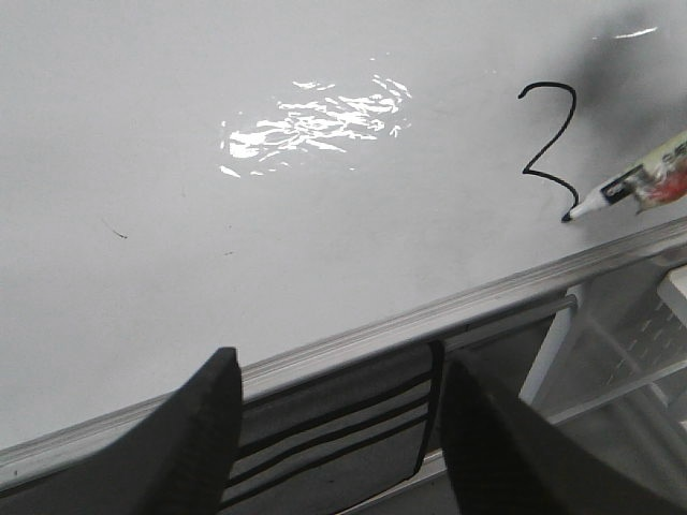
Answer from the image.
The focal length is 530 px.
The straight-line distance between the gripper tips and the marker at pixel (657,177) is 26.2 centimeters.
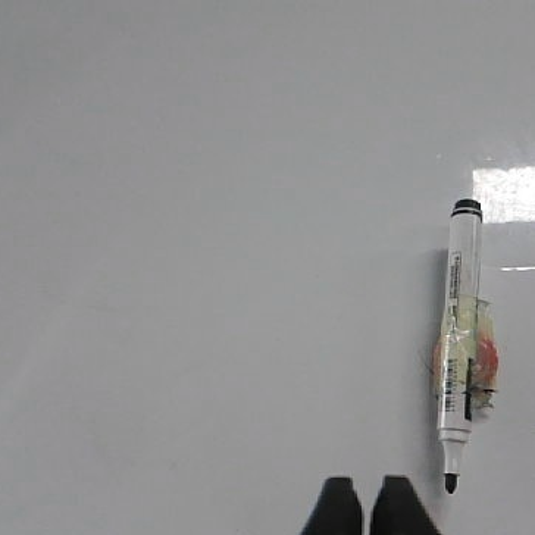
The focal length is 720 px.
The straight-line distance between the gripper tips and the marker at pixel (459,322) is 21.7 centimeters.
